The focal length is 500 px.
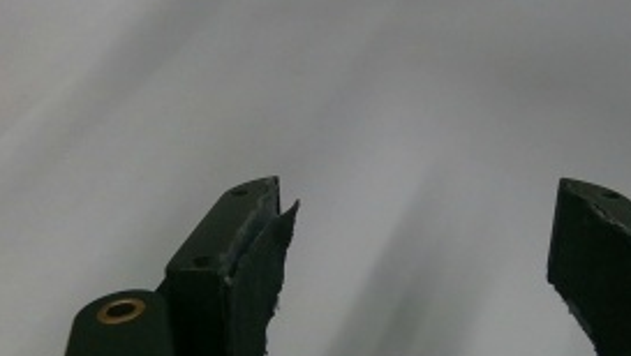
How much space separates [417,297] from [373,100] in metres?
0.085

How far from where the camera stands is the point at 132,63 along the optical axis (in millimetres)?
223

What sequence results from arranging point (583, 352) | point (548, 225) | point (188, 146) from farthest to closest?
point (188, 146), point (548, 225), point (583, 352)

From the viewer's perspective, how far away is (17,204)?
0.630 feet

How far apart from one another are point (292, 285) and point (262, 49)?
10.8 centimetres

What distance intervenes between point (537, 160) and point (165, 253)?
147 mm

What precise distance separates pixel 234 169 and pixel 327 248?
4.8cm

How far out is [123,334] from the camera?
6.5cm

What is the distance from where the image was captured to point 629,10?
9.34 inches

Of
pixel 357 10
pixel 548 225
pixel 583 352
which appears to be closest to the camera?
pixel 583 352

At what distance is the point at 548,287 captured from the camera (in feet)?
0.560

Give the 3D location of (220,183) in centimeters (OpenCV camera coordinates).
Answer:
(-3.5, 0.2, 19.4)

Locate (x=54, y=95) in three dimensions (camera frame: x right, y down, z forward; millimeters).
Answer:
(-104, -33, 215)

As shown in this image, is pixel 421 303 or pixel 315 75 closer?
pixel 421 303

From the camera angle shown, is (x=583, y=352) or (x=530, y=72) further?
(x=530, y=72)

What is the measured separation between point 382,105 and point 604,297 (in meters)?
0.143

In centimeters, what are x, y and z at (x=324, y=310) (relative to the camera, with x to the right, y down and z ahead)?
(0.3, 4.5, 17.0)

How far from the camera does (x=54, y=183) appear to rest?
19.6 centimetres

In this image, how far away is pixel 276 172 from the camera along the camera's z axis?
19.6cm

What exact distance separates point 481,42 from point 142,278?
17.4cm

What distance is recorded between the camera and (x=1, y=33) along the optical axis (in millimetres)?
232

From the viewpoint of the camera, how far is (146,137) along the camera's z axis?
0.205 metres

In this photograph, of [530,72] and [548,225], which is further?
[530,72]
